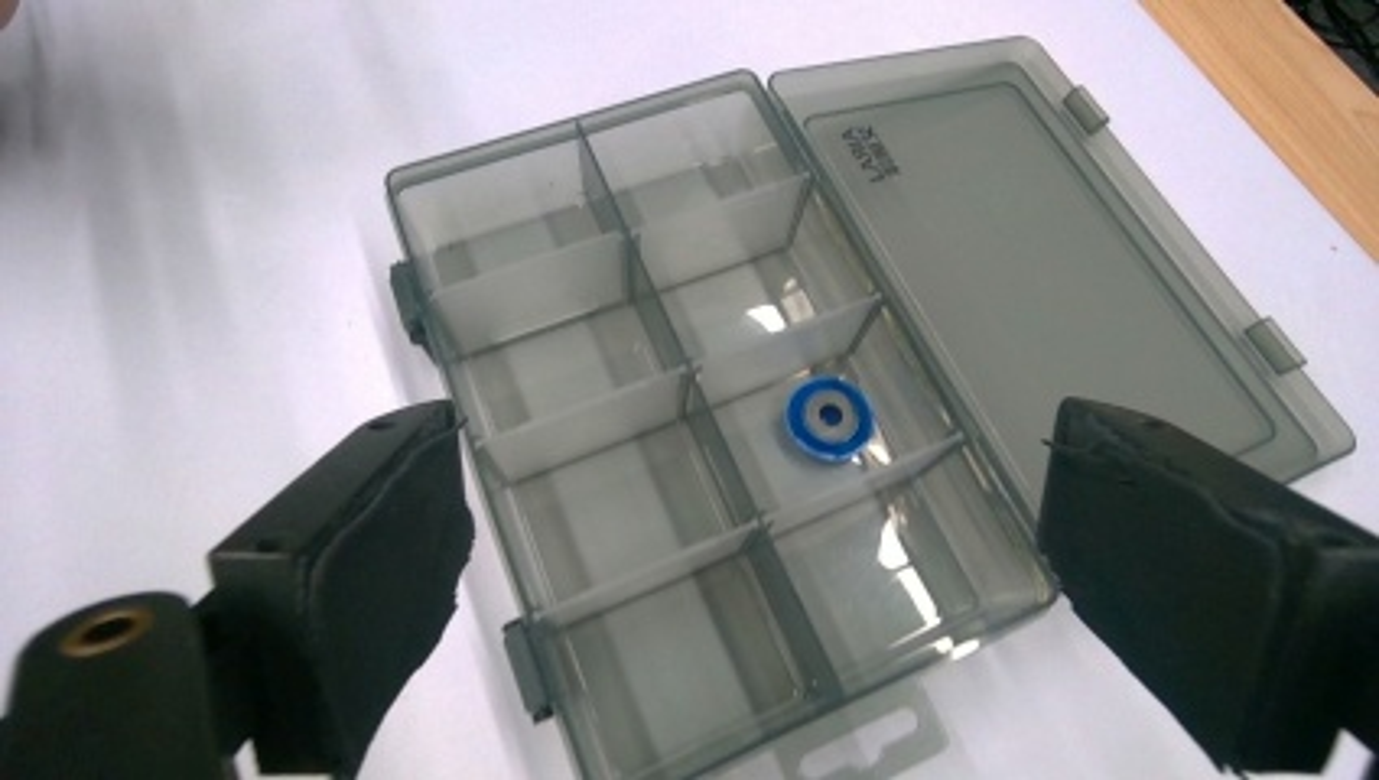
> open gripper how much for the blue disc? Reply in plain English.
29 millimeters wide.
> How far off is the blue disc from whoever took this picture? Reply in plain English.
About 236 millimeters from the camera.
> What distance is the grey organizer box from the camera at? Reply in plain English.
The depth is 266 millimeters.
